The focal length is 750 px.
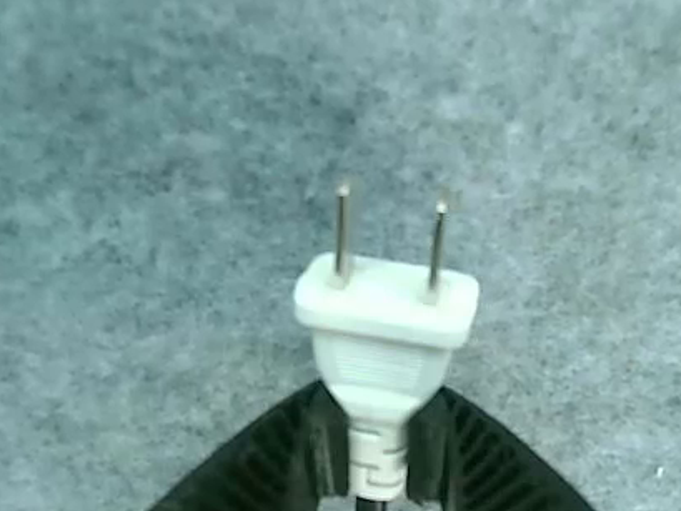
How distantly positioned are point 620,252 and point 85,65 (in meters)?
0.10

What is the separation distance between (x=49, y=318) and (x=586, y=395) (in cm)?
10.5

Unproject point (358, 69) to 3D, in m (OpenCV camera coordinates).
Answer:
(0.003, -0.032, 0.131)

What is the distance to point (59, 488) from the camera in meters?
0.16

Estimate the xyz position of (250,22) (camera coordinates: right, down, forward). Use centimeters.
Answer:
(-1.5, -4.0, 13.1)

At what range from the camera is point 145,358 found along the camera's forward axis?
15.2 centimetres

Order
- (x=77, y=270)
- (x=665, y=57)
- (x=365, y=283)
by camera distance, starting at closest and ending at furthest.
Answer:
1. (x=365, y=283)
2. (x=665, y=57)
3. (x=77, y=270)

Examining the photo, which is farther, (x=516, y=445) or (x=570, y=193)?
(x=570, y=193)

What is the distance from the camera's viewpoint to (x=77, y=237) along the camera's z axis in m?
0.15

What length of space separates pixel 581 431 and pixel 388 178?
6.5 cm

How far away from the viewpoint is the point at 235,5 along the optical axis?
0.13 m

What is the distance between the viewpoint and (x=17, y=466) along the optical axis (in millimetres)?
162

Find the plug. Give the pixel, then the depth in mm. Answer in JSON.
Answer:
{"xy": [382, 322], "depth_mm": 100}

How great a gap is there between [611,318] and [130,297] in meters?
0.09

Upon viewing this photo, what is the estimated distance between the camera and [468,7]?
0.413 feet

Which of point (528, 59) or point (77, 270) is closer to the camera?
point (528, 59)

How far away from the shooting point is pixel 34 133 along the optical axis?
14.1 centimetres

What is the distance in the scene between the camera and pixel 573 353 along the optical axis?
142mm
